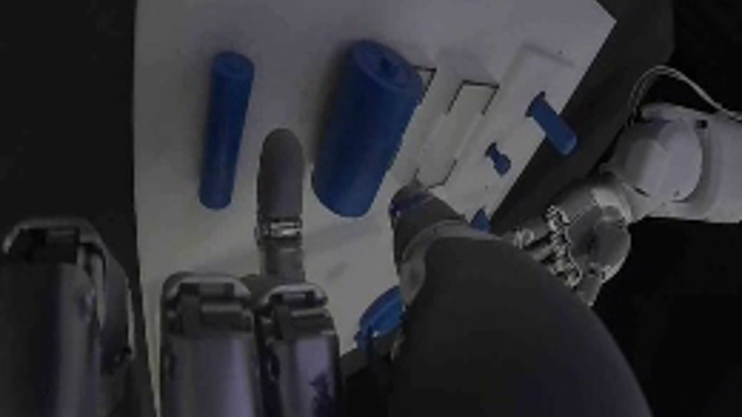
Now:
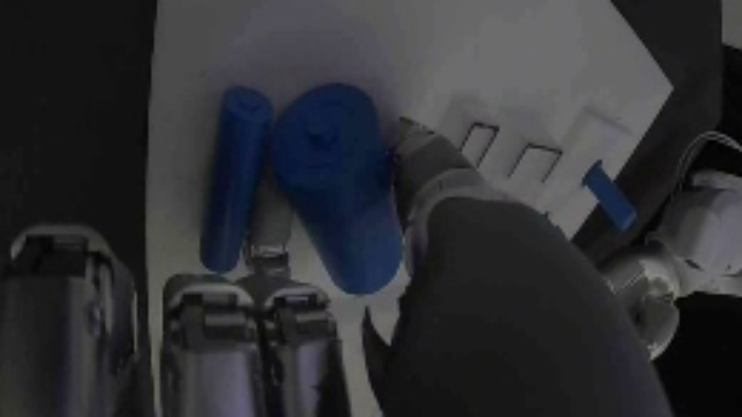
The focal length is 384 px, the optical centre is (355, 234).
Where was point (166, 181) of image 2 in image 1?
[153, 144]
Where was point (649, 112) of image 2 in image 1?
[591, 47]
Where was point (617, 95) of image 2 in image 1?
[557, 32]
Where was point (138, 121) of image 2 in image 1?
[126, 96]
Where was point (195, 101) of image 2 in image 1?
[176, 73]
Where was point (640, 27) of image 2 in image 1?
out of view
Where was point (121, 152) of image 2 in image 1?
[112, 124]
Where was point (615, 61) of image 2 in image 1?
[552, 2]
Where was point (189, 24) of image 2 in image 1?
[169, 10]
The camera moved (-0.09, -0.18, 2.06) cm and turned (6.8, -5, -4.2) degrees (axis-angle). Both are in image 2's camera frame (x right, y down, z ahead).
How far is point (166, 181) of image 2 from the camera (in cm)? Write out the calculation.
Match in image 1: (153, 144)
Lens distortion: too large to triangulate
Depth ≈ 9.8 cm
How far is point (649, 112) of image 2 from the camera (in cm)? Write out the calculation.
Match in image 1: (591, 47)
Lens distortion: too large to triangulate
Depth ≈ 23.5 cm
